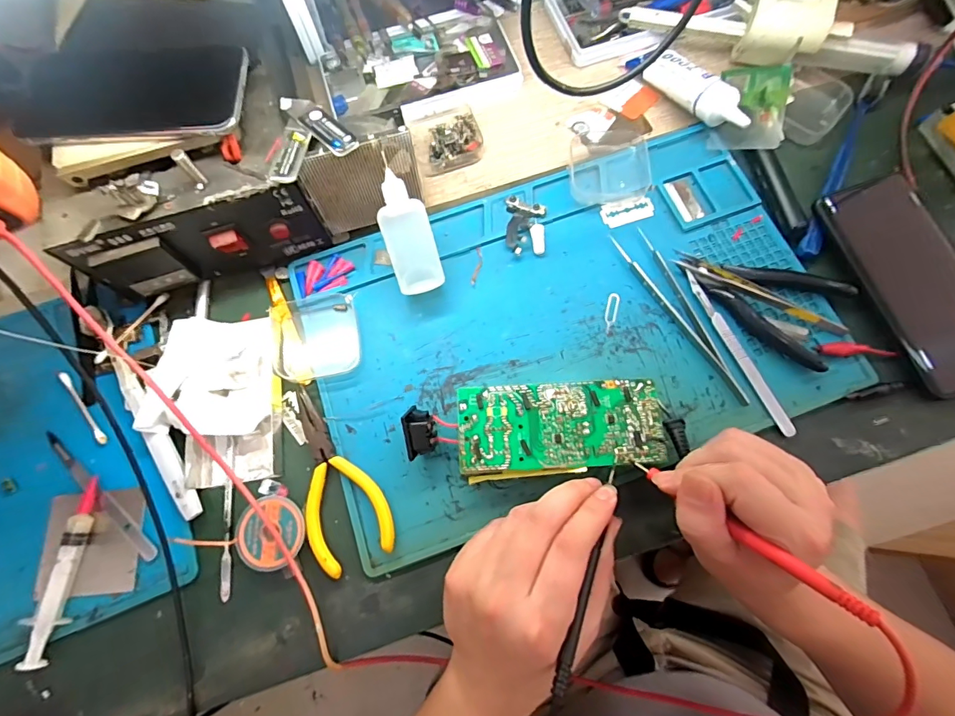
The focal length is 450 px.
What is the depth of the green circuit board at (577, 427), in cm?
30.8
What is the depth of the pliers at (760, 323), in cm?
33.3
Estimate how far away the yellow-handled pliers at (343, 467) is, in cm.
31.3
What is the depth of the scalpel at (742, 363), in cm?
32.5
